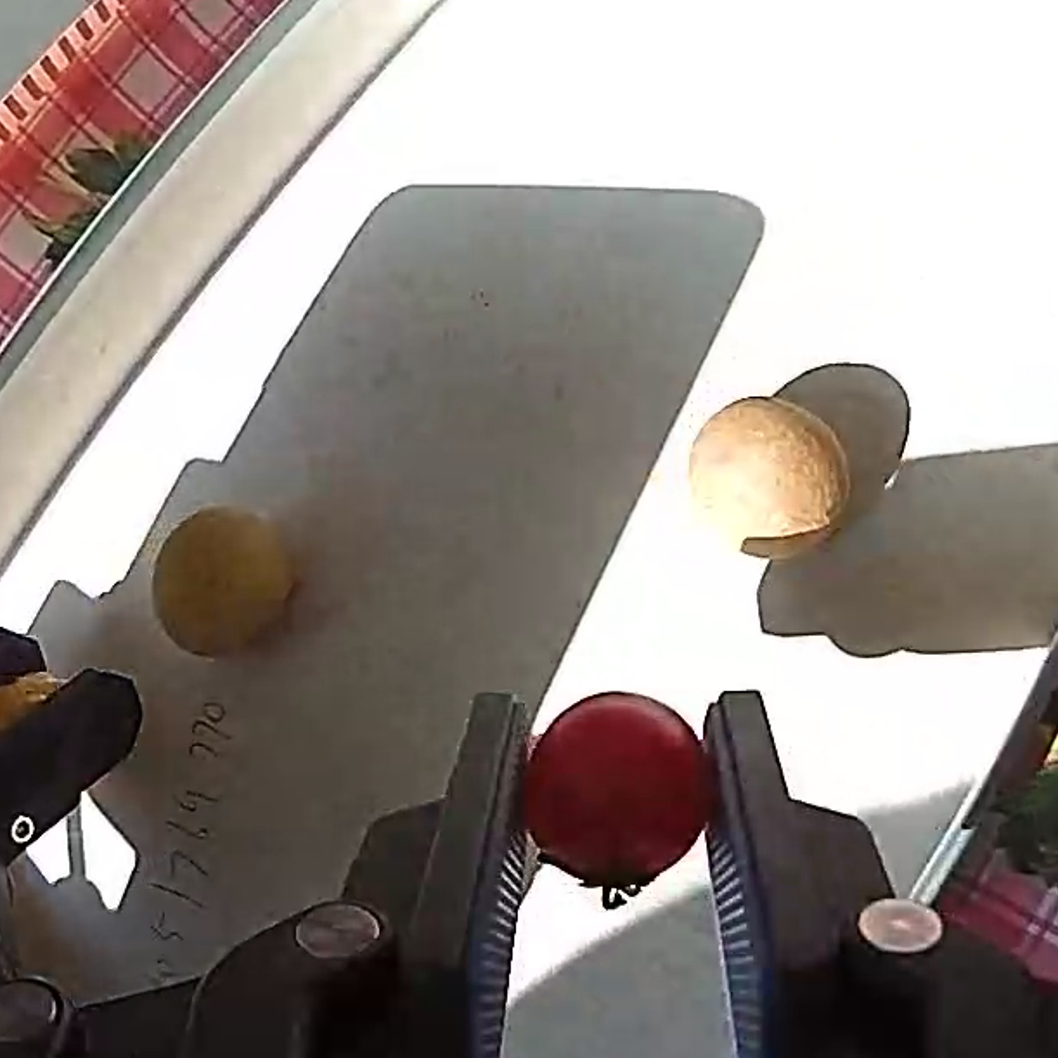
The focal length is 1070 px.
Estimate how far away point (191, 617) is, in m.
0.178
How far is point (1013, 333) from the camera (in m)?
0.175
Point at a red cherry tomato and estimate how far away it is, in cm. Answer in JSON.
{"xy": [620, 774], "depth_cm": 10.7}
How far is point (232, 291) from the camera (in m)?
0.236
